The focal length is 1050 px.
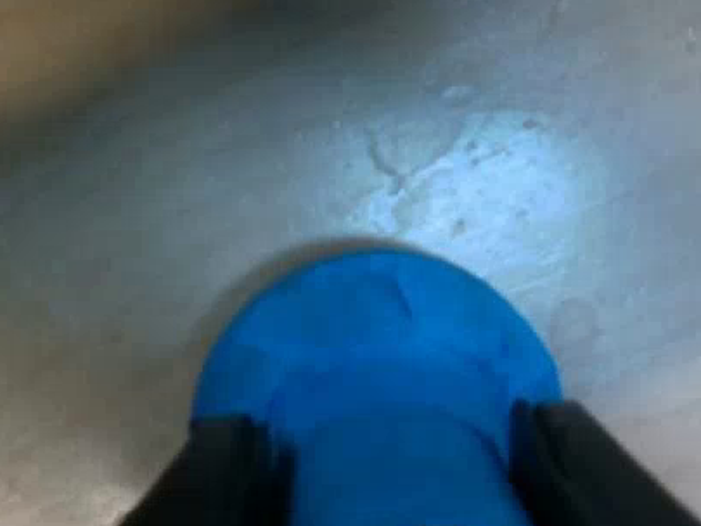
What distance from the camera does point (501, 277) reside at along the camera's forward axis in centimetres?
15.2

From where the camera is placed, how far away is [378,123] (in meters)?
0.147

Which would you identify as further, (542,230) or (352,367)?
(542,230)

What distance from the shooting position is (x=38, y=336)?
0.475 feet

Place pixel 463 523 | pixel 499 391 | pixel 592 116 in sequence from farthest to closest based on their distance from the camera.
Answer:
pixel 592 116
pixel 499 391
pixel 463 523

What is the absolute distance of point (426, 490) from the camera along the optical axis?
3.56 inches

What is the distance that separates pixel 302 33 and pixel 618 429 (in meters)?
0.074

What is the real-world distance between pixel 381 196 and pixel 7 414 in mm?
60

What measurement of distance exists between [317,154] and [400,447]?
5.8 centimetres

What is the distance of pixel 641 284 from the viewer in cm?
15.4

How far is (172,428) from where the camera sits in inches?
5.85

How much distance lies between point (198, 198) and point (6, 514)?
0.169 ft

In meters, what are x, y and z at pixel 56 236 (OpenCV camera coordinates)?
(-0.040, -0.004, 0.143)

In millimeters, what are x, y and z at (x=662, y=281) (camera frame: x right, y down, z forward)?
(46, 3, 154)

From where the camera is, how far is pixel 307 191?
0.147 meters

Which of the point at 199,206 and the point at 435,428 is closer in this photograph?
the point at 435,428

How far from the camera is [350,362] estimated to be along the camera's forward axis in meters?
0.124

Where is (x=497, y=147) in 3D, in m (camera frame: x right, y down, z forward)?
(0.021, -0.016, 0.149)

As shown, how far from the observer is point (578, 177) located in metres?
0.151

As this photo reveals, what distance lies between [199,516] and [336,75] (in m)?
0.073

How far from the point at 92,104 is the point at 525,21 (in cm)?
6.1

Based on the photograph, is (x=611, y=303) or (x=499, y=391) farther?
(x=611, y=303)

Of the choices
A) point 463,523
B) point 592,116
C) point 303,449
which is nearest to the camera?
point 463,523
